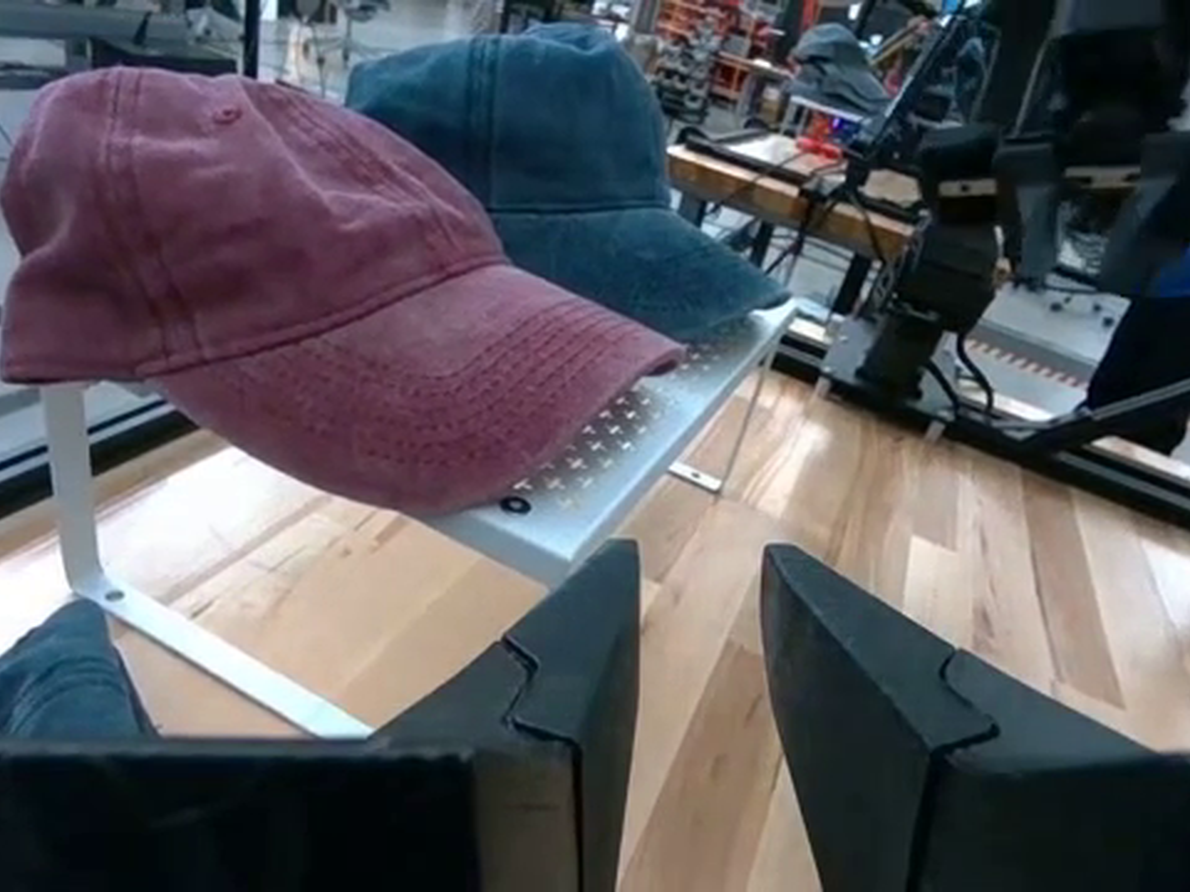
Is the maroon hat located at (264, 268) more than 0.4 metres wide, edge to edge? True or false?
False.
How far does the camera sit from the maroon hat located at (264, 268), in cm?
It's about 23 centimetres away.
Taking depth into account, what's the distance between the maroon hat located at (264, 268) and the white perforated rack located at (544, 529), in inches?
roughly 4 inches
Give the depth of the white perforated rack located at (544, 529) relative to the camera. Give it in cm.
Depth: 24 centimetres.
